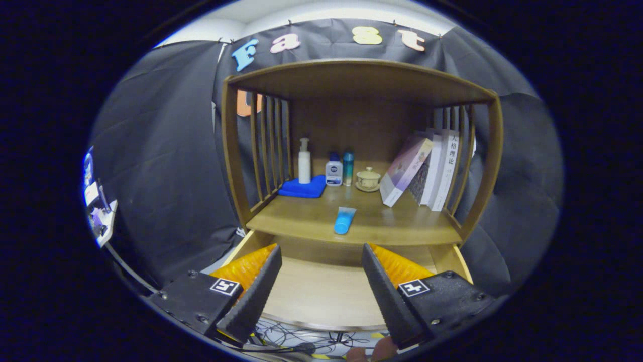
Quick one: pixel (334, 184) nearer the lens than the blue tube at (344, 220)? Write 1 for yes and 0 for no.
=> 0
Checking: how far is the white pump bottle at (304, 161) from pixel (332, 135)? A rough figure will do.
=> 15 centimeters.
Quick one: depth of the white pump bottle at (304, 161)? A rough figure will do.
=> 58 centimeters.
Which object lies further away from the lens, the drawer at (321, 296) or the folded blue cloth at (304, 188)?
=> The folded blue cloth.
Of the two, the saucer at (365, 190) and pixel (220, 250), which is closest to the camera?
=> The saucer at (365, 190).
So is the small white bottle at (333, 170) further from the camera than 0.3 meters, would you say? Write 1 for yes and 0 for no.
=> 1
